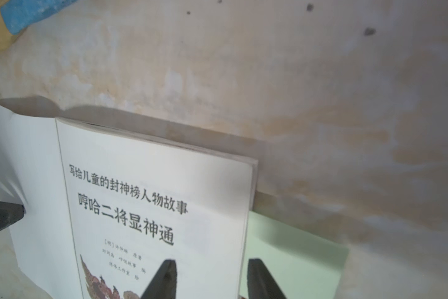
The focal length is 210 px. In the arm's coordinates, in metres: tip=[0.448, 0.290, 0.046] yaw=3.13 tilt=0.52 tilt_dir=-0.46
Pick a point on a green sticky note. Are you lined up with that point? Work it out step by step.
Green sticky note: at (297, 255)
Spot straight below the gripper: (236, 222)
Gap right in the picture ≈ 0.034 m
Gap up in the picture ≈ -0.010 m
Picture right, in the arm's axes = (cos(yaw), sin(yaw)) = (cos(3.13), sin(3.13)) = (-1.000, 0.012)
Picture up, in the arm's axes = (-sin(yaw), cos(yaw)) = (-0.012, -1.000)
Move = gap right × picture right + gap up × picture up = 0.034 × (-1.000, 0.012) + (-0.010) × (-0.012, -1.000) = (-0.034, 0.010) m
New position = tip + move = (0.448, 0.290) + (-0.034, 0.010) = (0.414, 0.300) m
Length of the move = √((-0.034)² + 0.010²) = 0.035 m
Lined up (within 0.02 m)? 0.035 ≥ 0.02, so no
